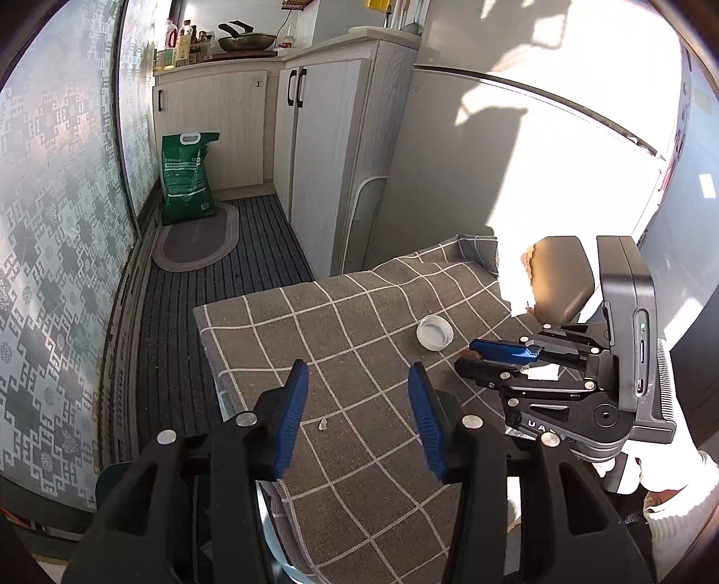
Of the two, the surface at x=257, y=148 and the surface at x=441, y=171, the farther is the surface at x=257, y=148.
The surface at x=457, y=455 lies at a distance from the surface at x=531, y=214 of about two hundred seventy-seven millimetres.
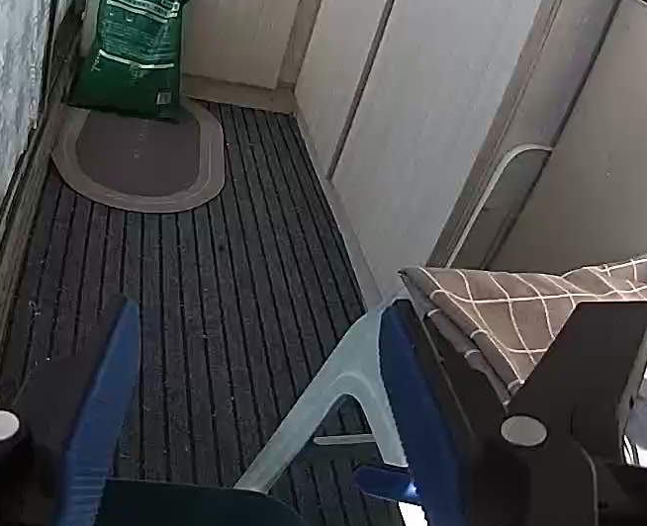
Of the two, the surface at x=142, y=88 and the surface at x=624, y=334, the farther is the surface at x=142, y=88.
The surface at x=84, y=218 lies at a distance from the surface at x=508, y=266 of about seven hundred thirty millimetres.
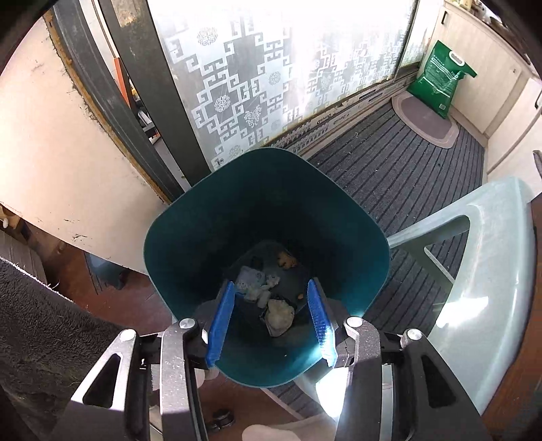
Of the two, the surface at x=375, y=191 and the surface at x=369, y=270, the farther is the surface at x=375, y=191.
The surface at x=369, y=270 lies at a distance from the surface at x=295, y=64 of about three hundred sixty-eight millimetres.
